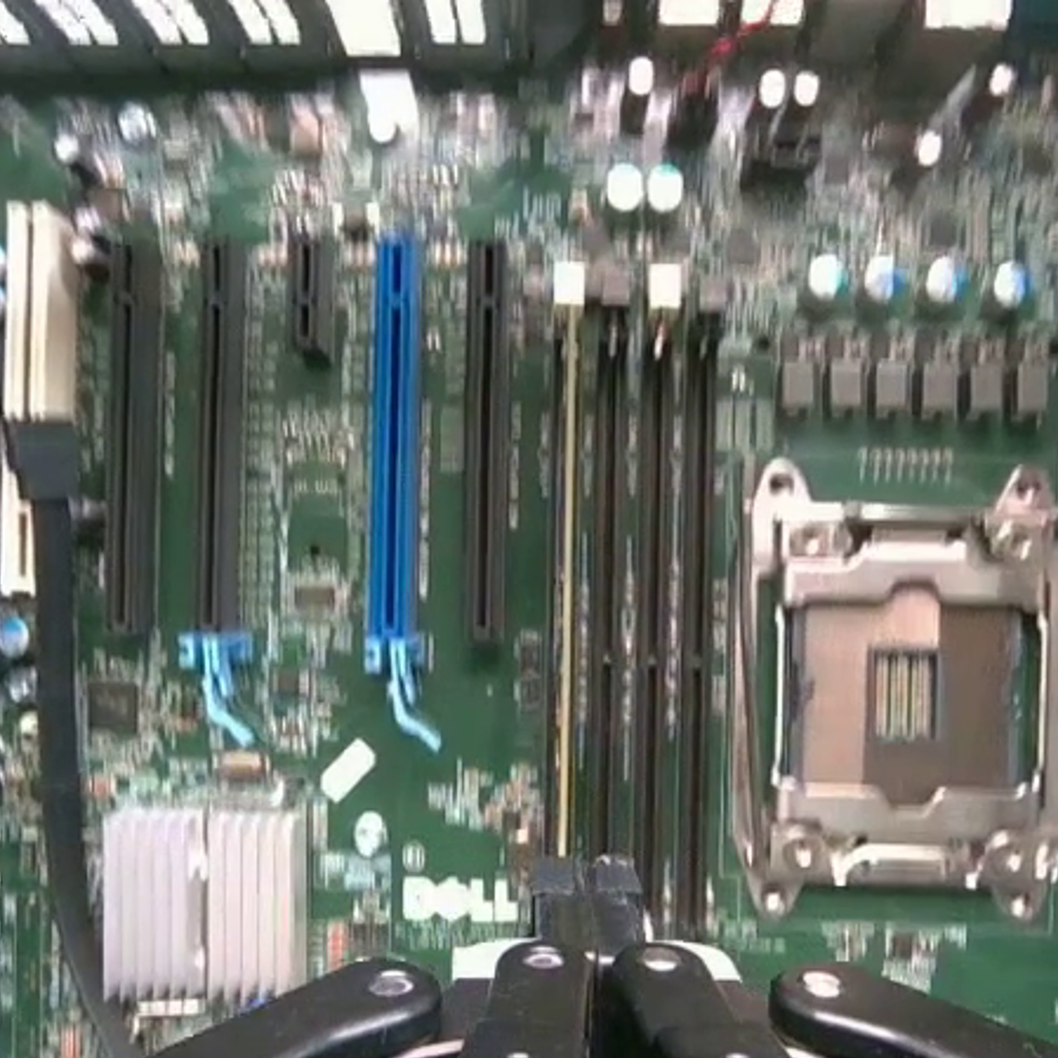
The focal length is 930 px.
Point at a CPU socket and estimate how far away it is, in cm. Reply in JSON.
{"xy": [901, 635], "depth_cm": 20.9}
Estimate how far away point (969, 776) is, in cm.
20.9
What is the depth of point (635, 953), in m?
0.11
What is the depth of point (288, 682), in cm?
21.5
